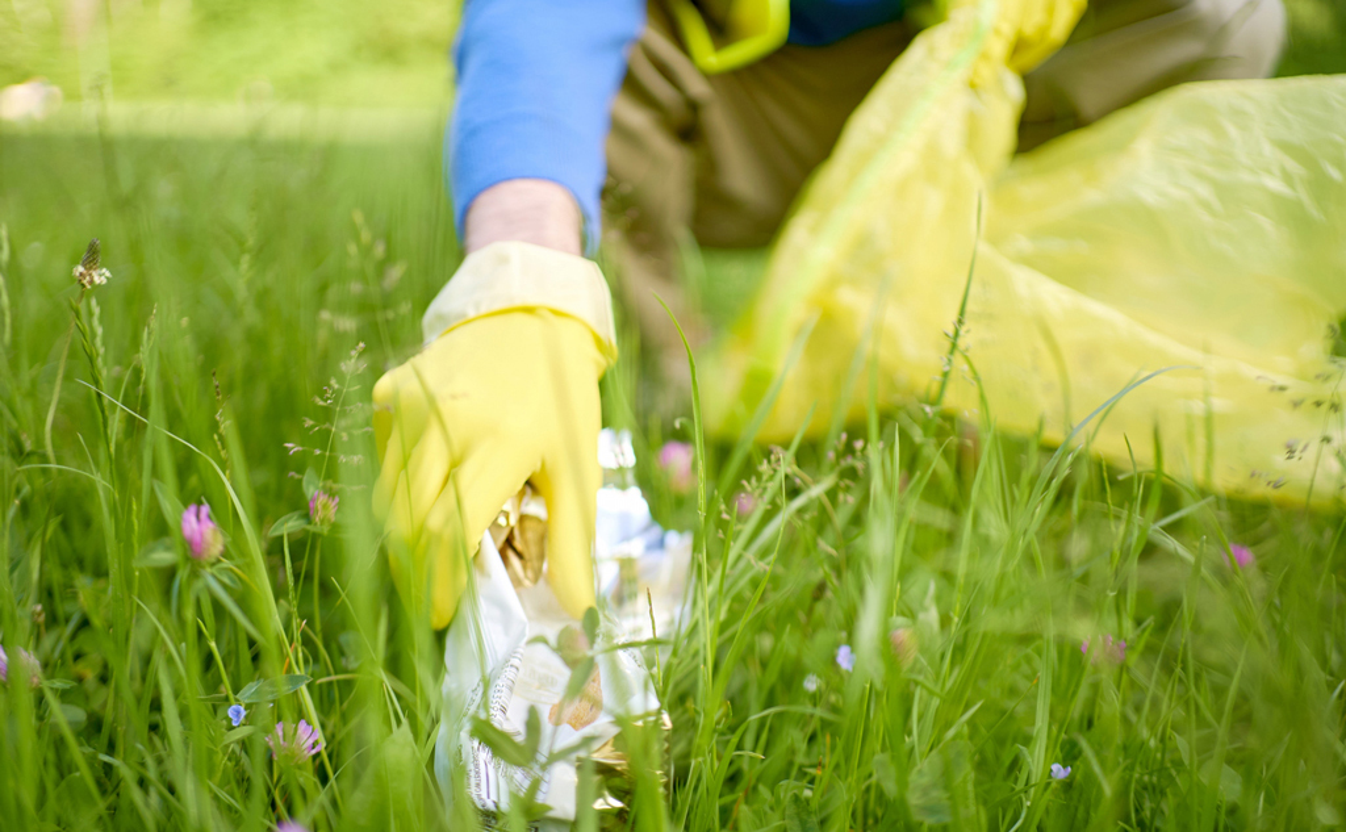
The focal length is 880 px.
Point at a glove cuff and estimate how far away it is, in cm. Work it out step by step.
Position in the image: (523, 289)
Opposite edges: (440, 289), (610, 292)
Span in pixels = √((610 - 440)² + (292 - 289)²) = 170 px
Physical span ≈ 10.0 cm
Depth = focal length · physical span / span in pixels = 880 · 10.0 / 170 = 51.8 cm
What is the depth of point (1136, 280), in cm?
68.5
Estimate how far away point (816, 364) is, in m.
0.719
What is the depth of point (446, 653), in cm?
44.7
